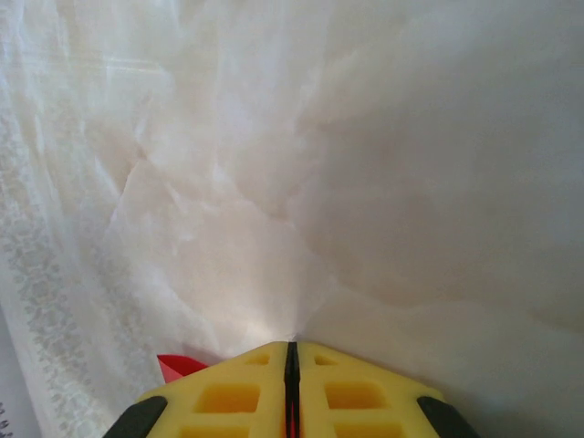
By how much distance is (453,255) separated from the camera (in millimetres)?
61

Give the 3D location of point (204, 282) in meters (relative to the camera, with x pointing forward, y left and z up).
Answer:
(0.119, 0.029, -0.020)

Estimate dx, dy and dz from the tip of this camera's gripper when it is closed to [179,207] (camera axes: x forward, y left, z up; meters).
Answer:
(0.025, 0.038, 0.040)

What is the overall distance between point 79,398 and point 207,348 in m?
0.269

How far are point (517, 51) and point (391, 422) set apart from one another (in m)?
0.058

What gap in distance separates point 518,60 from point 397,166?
0.023 m

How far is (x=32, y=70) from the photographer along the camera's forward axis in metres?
0.190

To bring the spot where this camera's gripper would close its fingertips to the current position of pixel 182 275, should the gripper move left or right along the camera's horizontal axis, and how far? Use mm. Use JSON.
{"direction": "left", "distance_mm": 40}

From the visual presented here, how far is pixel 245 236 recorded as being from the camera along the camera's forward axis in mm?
98

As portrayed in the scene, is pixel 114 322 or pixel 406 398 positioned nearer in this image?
pixel 406 398

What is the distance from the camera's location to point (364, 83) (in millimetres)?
64

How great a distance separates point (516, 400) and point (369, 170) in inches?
1.83

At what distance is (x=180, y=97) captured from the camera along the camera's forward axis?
0.103 metres

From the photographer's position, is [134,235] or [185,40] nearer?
[185,40]

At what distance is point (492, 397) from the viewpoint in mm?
62

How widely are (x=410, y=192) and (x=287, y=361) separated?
0.045 meters

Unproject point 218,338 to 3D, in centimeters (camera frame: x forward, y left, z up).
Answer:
(12.2, 2.5, -3.9)

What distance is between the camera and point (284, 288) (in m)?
0.092

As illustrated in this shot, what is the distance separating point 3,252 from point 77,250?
1.020ft

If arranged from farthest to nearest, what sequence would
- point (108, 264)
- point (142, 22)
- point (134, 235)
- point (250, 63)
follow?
point (108, 264) > point (134, 235) > point (142, 22) > point (250, 63)

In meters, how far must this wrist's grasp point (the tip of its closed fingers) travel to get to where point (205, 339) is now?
0.048

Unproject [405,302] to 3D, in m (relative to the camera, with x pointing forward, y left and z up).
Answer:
(0.069, -0.022, -0.015)

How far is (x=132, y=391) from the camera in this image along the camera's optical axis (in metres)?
0.204

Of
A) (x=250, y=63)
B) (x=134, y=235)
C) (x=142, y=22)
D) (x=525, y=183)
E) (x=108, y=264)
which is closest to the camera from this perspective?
(x=525, y=183)

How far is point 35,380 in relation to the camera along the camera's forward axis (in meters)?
0.527

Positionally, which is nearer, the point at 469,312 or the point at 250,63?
the point at 469,312

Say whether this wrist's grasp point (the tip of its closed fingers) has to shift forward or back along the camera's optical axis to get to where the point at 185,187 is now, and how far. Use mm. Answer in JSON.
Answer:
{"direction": "forward", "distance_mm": 20}
